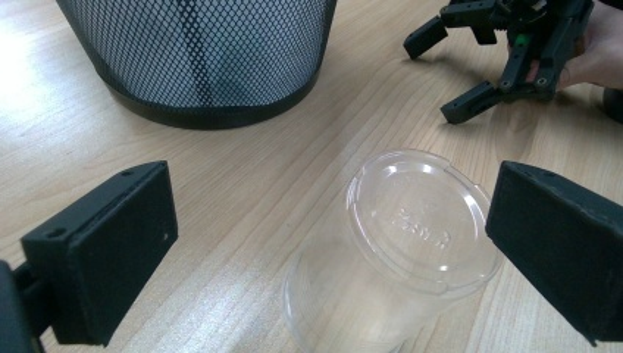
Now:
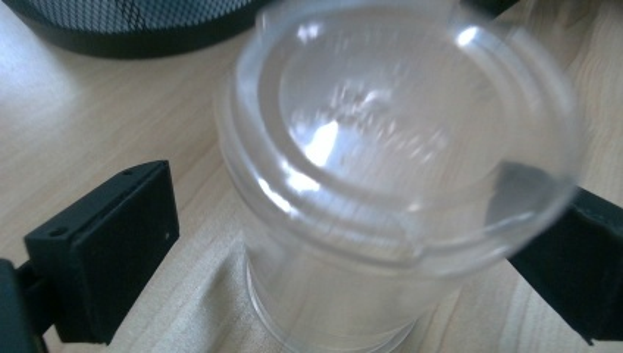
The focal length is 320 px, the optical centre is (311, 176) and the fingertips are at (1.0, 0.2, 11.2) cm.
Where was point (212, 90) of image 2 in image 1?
[255, 159]
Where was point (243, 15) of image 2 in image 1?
[284, 102]
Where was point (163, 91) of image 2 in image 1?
[218, 157]
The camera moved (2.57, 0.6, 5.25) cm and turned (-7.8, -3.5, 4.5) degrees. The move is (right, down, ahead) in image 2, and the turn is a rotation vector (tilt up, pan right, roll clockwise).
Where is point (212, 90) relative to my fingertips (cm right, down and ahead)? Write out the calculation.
In image 1: (255, 159)
Lens distortion: small
With the camera's turn undone = (255, 159) rotated by (7.8, 3.5, -4.5) degrees = (271, 119)
Shift in x = 271 - 212 = 59 px
Pixels from centre = 271 - 311 = -40 px
Depth = (focal length * move right - pixels from centre * move ahead) / shift = (320 * 2.57 - (-40) * 5.25) / 59 = (822.4 - (-210)) / 59 = 1032.4 / 59 = 17.5 cm
Right of the camera = (x - centre x) * depth / focal length = (212 - 311) * 17.5 / 320 = -5.4 cm
Down from the camera = (y - centre y) * depth / focal length = (90 - 176) * 17.5 / 320 = -4.7 cm
Offset = (right, down, depth) - fingertips = (-5.4, -4.7, 17.5) - (1.0, 0.2, 11.2) = (-6.4, -4.9, 6.3) cm
If I closed now, would that point be between the fingertips? no
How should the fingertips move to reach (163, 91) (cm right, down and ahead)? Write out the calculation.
In image 1: (218, 157)
Lens distortion: small
With the camera's turn undone = (218, 157) rotated by (7.8, 3.5, -4.5) degrees = (235, 120)
Shift in x = 235 - 163 = 72 px
Pixels from centre = 235 - 311 = -76 px
Depth = (focal length * move right - pixels from centre * move ahead) / shift = (320 * 2.57 - (-76) * 5.25) / 72 = (822.4 - (-399)) / 72 = 1221.4 / 72 = 17.0 cm
Right of the camera = (x - centre x) * depth / focal length = (163 - 311) * 17.0 / 320 = -7.9 cm
Down from the camera = (y - centre y) * depth / focal length = (91 - 176) * 17.0 / 320 = -4.5 cm
Offset = (right, down, depth) - fingertips = (-7.9, -4.5, 17.0) - (1.0, 0.2, 11.2) = (-8.9, -4.7, 5.8) cm
If I closed now, would that point be between the fingertips? no
